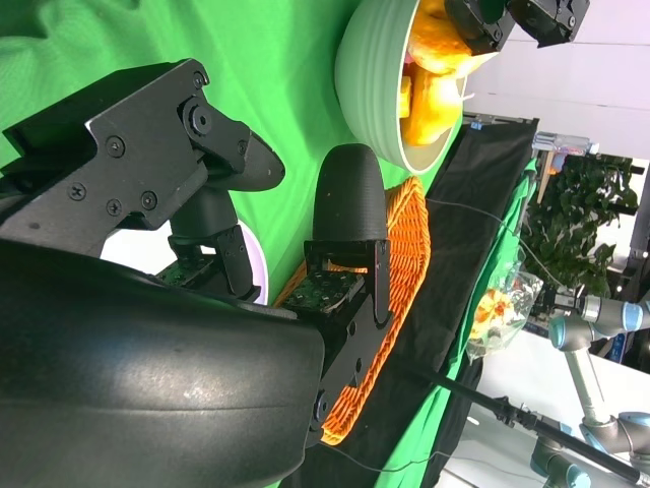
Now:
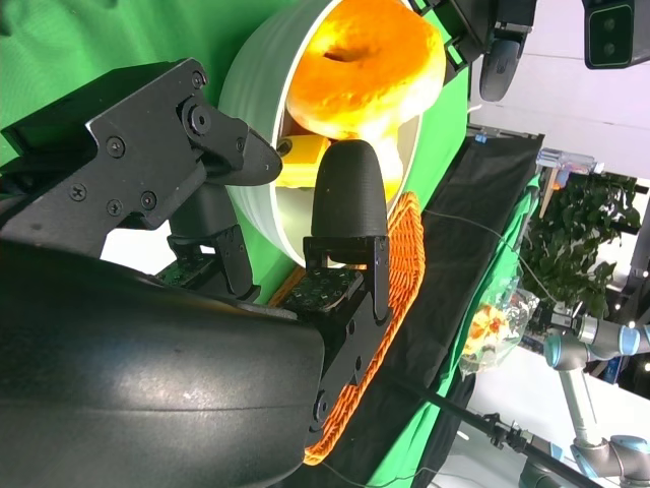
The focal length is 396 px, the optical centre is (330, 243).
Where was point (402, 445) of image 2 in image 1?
[416, 429]
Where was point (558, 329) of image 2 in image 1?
[562, 310]
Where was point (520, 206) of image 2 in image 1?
[519, 190]
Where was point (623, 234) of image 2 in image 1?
[621, 215]
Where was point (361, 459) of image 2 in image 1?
[375, 444]
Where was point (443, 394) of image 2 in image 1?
[453, 378]
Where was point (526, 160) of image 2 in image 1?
[522, 144]
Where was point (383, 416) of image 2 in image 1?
[395, 402]
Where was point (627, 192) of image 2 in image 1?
[623, 174]
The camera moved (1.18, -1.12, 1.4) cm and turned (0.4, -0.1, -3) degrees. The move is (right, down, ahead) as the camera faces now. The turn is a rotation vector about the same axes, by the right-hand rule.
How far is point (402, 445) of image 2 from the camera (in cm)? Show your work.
Match in image 1: (416, 429)
Lens distortion: small
With the camera's turn undone = (416, 429) rotated by (-0.4, 0.1, 3) degrees = (407, 437)
Shift in y = 437 - 445 = -8 px, too small to triangulate
Estimated depth ~ 85.9 cm
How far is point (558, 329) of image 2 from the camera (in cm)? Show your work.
Match in image 1: (562, 310)
Lens distortion: small
With the camera's turn undone = (562, 310) rotated by (-0.4, 0.1, 3) degrees = (559, 325)
Shift in y = 325 - 329 = -4 px, too small to triangulate
Estimated depth ~ 115.7 cm
